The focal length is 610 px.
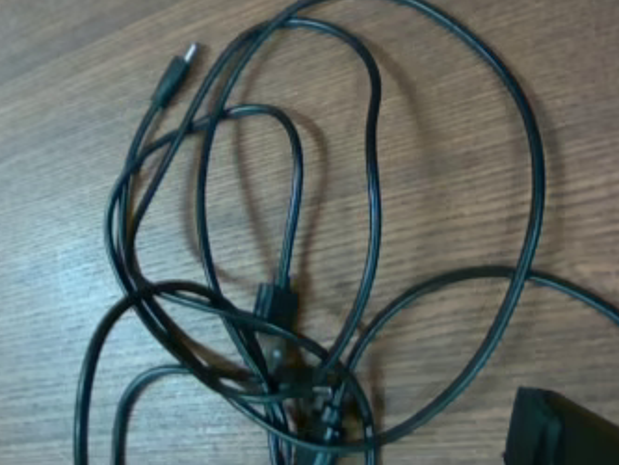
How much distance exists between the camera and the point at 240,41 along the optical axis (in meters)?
0.23

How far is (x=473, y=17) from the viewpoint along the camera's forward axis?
0.666 feet

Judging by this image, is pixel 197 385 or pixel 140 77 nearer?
pixel 197 385

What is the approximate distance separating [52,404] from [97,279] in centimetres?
5.4

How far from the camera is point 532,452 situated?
0.10m

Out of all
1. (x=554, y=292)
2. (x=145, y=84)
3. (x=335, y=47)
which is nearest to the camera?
(x=554, y=292)

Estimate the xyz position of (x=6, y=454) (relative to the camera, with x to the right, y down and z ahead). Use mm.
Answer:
(-128, 94, 246)

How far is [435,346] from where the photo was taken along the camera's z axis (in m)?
0.19

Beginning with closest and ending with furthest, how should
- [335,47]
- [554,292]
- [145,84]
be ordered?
[554,292], [335,47], [145,84]

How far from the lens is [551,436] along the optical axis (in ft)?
0.30

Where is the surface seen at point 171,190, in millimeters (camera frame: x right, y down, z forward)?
(-55, -17, 235)

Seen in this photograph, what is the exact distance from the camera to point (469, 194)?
0.20m

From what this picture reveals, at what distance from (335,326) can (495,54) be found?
0.10 m

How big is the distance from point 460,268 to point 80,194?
0.16 m

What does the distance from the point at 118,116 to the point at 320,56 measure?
0.09m

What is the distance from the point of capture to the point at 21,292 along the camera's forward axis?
0.26 metres

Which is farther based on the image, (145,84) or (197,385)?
(145,84)

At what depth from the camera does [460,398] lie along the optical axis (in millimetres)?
190

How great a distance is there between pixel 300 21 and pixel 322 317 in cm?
10.9

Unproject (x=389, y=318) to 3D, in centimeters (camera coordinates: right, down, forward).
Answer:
(2.5, 2.7, 19.9)

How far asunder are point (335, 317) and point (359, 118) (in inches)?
2.71

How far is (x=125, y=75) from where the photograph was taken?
25.1 cm
